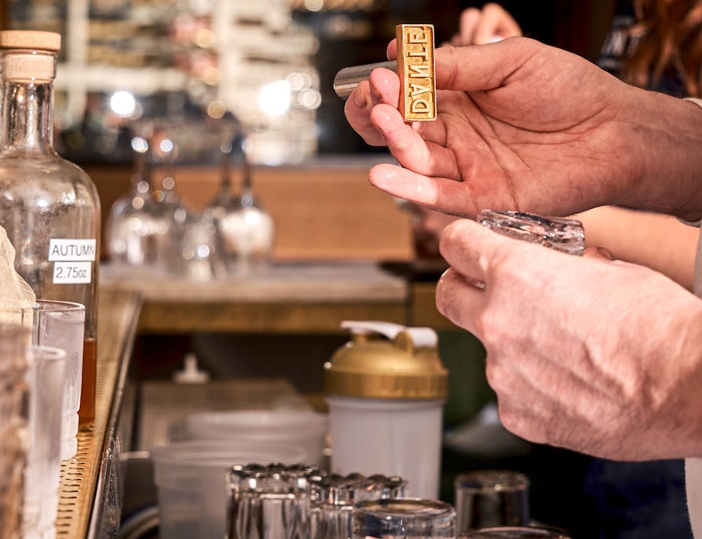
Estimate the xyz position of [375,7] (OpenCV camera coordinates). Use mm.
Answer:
(133, -1399, 6549)

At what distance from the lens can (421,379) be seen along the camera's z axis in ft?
4.59

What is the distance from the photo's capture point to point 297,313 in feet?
9.20

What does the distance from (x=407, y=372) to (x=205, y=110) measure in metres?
5.34

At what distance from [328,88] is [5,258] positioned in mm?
5270

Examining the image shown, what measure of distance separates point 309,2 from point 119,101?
1.96 m

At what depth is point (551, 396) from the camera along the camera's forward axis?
2.68 ft

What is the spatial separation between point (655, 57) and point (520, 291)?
56.5 inches

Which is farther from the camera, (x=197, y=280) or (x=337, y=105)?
(x=337, y=105)

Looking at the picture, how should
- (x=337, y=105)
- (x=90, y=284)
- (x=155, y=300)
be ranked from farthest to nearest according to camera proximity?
(x=337, y=105), (x=155, y=300), (x=90, y=284)

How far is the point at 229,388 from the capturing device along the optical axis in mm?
2283

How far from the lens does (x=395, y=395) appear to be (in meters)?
1.39

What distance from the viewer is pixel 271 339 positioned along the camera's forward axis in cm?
327

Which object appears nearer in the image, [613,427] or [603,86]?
[613,427]

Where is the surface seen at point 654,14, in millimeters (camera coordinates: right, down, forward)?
(539, -453, 2175)

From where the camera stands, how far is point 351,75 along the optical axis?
3.63ft

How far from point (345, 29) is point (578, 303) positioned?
5967 mm

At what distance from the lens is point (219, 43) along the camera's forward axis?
663cm

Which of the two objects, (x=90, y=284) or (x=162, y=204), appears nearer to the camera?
(x=90, y=284)

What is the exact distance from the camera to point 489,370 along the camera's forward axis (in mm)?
837

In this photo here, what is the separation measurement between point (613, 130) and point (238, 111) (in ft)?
17.9

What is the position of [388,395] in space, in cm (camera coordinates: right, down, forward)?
(4, 14, 139)

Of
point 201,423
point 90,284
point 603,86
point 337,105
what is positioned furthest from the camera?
point 337,105
